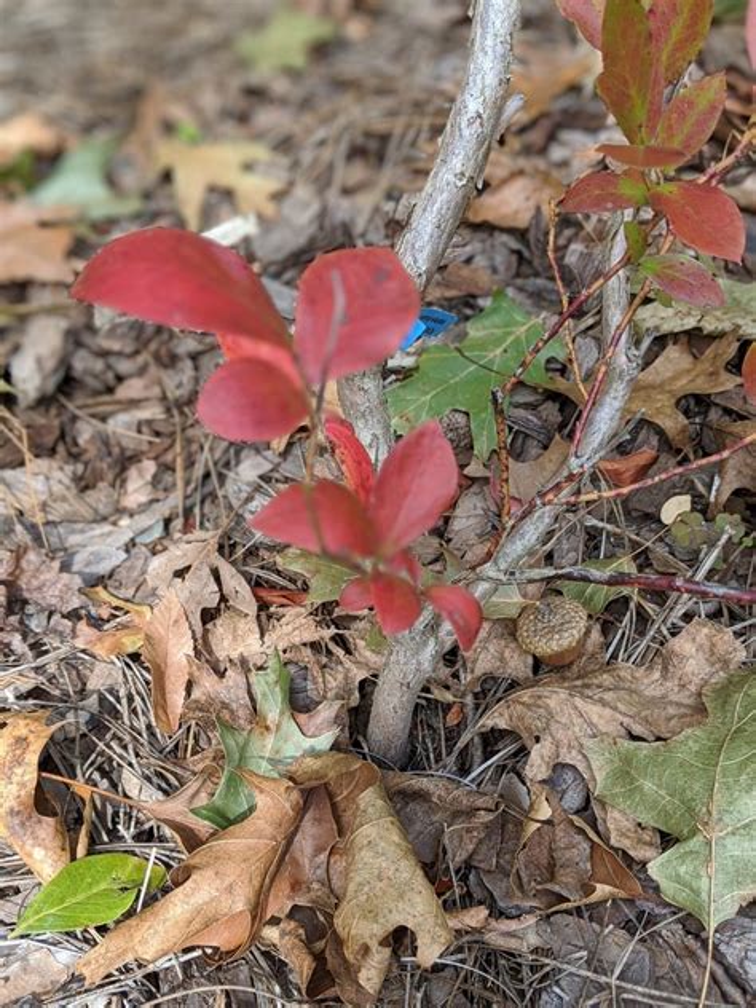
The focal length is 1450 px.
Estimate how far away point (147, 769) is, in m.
0.416
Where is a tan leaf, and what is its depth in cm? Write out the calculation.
Pixel: (616, 708)
Endpoints: (530, 753), (740, 648)
Span in the image = sqrt((740 - 530)**2 + (753 - 648)**2) = 235 px
Physical span ~ 6.5 cm
Distance from the camera = focal length * physical span / span in the image = 1450 * 6.5 / 235 = 40.1 cm
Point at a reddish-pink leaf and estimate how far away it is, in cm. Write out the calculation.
Pixel: (181, 284)
Endpoints: (90, 260), (283, 319)
Span in the image = sqrt((283 - 90)**2 + (319 - 260)**2) = 202 px
Physical span ~ 3.9 cm
Distance from the camera = focal length * physical span / span in the image = 1450 * 3.9 / 202 = 28.0 cm
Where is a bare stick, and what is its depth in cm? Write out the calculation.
Pixel: (511, 549)
Endpoints: (372, 750), (621, 228)
Span in the image = sqrt((621 - 372)**2 + (750 - 228)**2) = 578 px
Physical span ~ 15.0 cm
Distance from the camera = focal length * physical span / span in the image = 1450 * 15.0 / 578 = 37.6 cm
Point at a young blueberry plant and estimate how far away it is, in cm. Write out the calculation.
Pixel: (292, 397)
Endpoints: (168, 228), (474, 640)
Span in the image = sqrt((474 - 168)**2 + (640 - 228)**2) = 513 px
Physical span ~ 10.2 cm
Distance from the camera = focal length * physical span / span in the image = 1450 * 10.2 / 513 = 28.8 cm
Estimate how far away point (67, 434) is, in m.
0.519
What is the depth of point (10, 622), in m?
0.446
